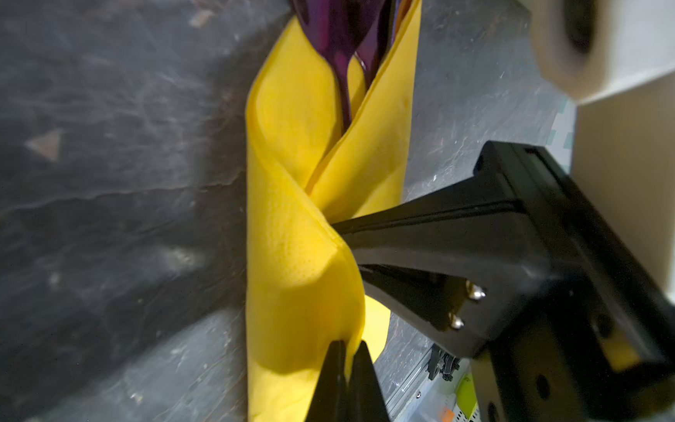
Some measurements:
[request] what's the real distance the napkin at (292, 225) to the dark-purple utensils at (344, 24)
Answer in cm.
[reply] roughly 6.5 centimetres
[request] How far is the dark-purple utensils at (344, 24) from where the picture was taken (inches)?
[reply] roughly 3.4 inches
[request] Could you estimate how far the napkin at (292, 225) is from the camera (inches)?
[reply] roughly 3.2 inches
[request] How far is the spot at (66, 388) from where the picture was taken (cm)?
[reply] roughly 7.2 centimetres
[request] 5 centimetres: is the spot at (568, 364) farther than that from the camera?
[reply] yes
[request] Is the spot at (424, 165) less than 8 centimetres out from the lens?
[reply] no
